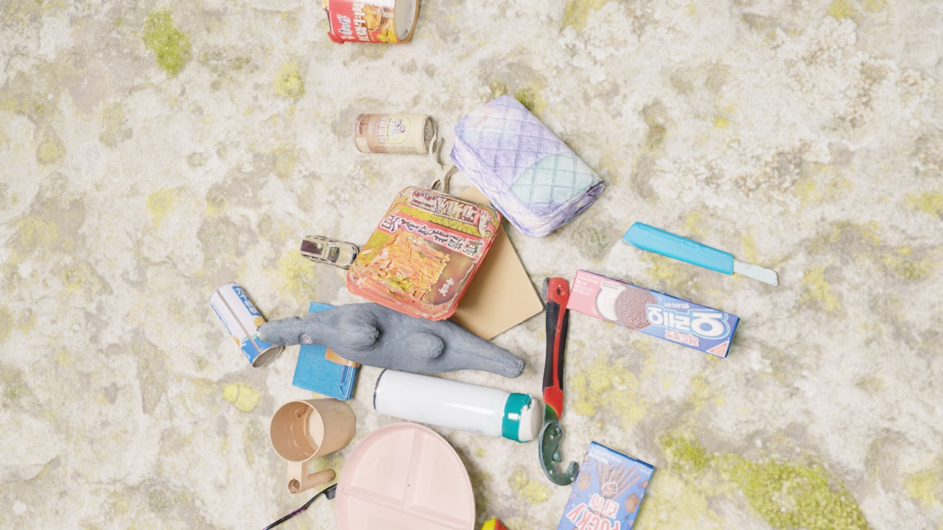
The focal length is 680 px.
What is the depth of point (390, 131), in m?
0.974
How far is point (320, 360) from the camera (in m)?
0.982
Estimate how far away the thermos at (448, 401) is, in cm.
91.8
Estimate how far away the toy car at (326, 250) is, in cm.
102.4
